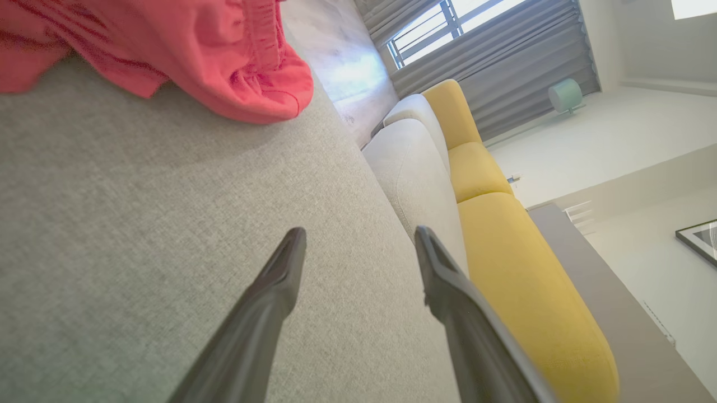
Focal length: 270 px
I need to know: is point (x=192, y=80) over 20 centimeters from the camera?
No
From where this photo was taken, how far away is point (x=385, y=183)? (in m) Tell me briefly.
Point (x=385, y=183) lies at roughly 0.679 meters from the camera.
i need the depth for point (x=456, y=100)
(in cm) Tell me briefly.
The camera sees point (x=456, y=100) at a depth of 257.0 centimeters.
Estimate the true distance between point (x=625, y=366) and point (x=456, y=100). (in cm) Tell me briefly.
From point (x=625, y=366) to point (x=456, y=100) it is 233.8 centimeters.
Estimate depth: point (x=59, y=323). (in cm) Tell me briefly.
The distance between the lens and point (x=59, y=323) is 9.0 centimeters.
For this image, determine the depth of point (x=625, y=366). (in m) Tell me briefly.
Point (x=625, y=366) appears at a camera distance of 0.838 meters.
